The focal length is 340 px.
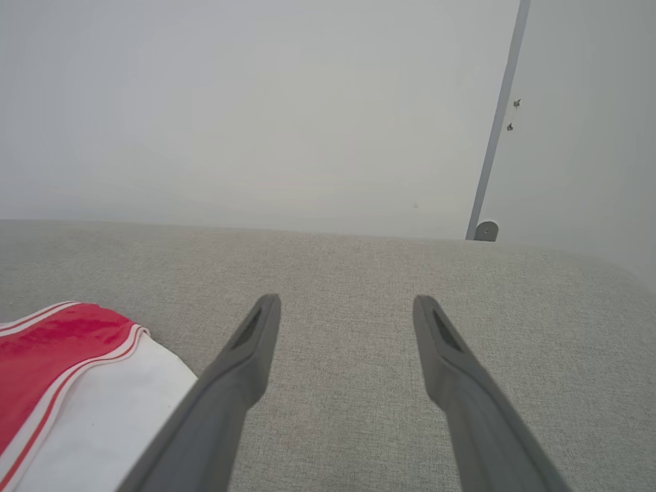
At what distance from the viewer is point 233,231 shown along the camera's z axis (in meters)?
0.461

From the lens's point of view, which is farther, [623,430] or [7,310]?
[7,310]

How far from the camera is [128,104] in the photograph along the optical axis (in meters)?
0.570

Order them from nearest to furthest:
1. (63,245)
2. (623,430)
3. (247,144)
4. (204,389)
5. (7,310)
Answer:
(204,389) < (623,430) < (7,310) < (63,245) < (247,144)

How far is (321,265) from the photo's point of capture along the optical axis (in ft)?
1.243

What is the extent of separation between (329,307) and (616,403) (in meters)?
0.236

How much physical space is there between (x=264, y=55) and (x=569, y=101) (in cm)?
48.6

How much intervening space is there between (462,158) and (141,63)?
52.9cm

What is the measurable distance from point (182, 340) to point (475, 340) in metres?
0.249

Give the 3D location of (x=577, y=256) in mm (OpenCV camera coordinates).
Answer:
(314, 14, 410)

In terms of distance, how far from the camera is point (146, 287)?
1.158 ft

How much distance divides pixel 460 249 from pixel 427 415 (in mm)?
229

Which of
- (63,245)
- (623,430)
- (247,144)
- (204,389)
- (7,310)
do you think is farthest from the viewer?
(247,144)

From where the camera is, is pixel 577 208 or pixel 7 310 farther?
pixel 577 208

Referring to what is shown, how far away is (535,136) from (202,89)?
55.7 centimetres

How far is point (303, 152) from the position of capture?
0.579m

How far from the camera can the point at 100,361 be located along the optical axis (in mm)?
255

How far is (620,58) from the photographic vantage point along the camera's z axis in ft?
1.568

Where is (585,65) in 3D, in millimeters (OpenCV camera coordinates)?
(394, -277, 490)

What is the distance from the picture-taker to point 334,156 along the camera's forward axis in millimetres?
575

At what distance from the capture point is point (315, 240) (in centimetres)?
42.6

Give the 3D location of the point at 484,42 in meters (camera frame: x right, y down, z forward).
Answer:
(0.219, -0.284, 0.458)

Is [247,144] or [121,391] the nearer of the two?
[121,391]
